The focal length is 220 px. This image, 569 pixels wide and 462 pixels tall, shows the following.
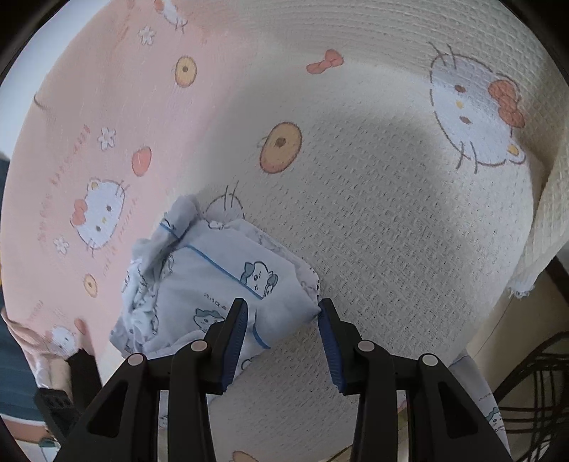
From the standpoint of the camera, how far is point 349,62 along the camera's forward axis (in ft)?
0.638

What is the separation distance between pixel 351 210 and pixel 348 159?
0.158ft

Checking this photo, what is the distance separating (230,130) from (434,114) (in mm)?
242

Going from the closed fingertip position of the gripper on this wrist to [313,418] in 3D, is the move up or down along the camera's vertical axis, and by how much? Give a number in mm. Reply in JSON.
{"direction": "down", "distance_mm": 107}

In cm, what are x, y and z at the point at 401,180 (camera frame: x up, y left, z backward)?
(4.7, -8.9, -14.5)

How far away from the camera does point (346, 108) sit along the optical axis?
7.23 inches

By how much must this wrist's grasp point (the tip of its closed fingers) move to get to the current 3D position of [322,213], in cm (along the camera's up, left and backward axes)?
(5.9, -2.9, -4.2)

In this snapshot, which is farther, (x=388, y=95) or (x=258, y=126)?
(x=258, y=126)

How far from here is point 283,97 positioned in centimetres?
22.8

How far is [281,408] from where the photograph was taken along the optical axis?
0.146m

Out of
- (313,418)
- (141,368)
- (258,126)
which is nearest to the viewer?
(141,368)

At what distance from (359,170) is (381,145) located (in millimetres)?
33

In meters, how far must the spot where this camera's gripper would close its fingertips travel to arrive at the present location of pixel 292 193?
0.098

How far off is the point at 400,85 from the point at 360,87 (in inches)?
1.78

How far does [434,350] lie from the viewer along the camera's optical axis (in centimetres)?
10.9

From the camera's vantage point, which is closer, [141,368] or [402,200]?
[141,368]

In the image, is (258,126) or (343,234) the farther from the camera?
(258,126)

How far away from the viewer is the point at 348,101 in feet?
0.605

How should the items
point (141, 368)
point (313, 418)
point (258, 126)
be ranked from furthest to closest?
1. point (258, 126)
2. point (313, 418)
3. point (141, 368)

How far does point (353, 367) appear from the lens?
6.6cm

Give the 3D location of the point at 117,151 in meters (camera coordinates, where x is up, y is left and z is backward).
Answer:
(0.197, 0.367, -0.341)

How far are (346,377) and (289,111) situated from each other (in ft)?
0.817

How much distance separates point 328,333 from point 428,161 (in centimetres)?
14.9

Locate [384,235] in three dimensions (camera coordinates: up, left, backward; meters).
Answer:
(0.004, -0.071, -0.144)

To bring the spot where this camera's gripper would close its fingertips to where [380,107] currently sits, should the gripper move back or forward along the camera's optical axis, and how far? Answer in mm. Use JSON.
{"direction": "forward", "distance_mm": 37}

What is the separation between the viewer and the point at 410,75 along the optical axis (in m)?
0.154

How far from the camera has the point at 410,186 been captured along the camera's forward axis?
0.141 meters
